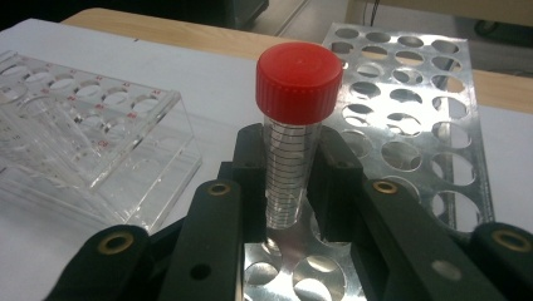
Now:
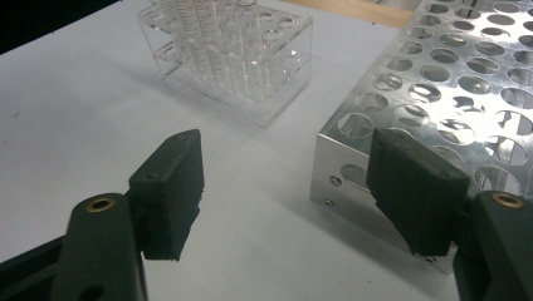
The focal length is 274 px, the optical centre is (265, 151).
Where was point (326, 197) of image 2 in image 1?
out of view
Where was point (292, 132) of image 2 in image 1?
hidden
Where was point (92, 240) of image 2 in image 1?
on the gripper
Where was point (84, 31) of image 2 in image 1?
out of view
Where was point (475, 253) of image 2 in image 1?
on the gripper
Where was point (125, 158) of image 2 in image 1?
out of view
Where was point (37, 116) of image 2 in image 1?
out of view
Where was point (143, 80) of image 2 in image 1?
out of view
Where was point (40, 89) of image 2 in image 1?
out of view
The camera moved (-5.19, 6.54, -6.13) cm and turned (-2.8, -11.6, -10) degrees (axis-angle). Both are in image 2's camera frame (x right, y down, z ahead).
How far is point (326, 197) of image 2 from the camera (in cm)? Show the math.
In image 1: out of view, so can't triangulate
Depth by eye ≈ 19.5 cm
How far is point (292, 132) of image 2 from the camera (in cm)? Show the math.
In image 1: hidden, so can't triangulate
Depth by eye ≈ 25.4 cm
